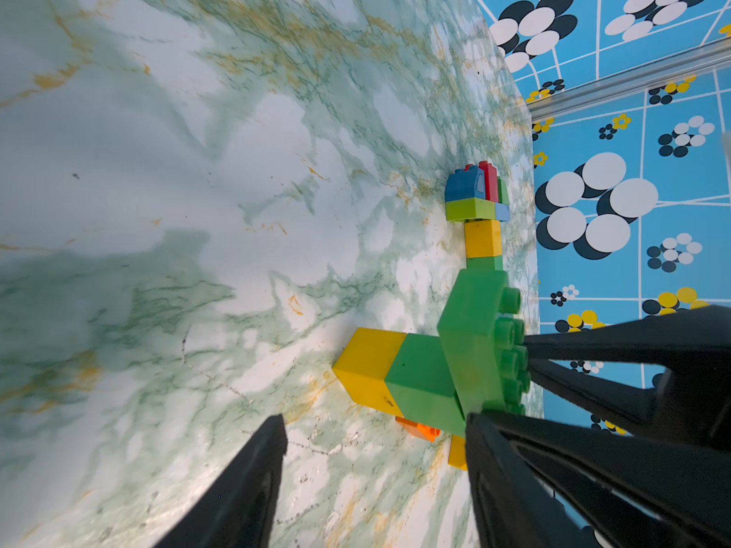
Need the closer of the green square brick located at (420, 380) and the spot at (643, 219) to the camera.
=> Comparing the green square brick located at (420, 380) with the spot at (643, 219), the nearer to the camera is the green square brick located at (420, 380).
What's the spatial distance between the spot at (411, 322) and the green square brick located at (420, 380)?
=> Measured point to point, the spot at (411, 322) and the green square brick located at (420, 380) are 0.105 m apart.
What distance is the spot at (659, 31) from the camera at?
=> The spot at (659, 31) sits 0.497 m from the camera.
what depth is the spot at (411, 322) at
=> The z-distance from the camera to the spot at (411, 322) is 0.258 m.
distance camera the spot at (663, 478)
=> In this image, the depth of the spot at (663, 478) is roughly 0.084 m.
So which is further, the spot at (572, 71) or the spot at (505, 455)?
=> Between the spot at (572, 71) and the spot at (505, 455), the more distant from the lens is the spot at (572, 71).
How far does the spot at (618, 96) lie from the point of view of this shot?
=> By my estimate, the spot at (618, 96) is 0.621 m from the camera.
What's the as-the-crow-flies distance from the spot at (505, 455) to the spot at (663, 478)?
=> The straight-line distance between the spot at (505, 455) and the spot at (663, 478) is 0.047 m.
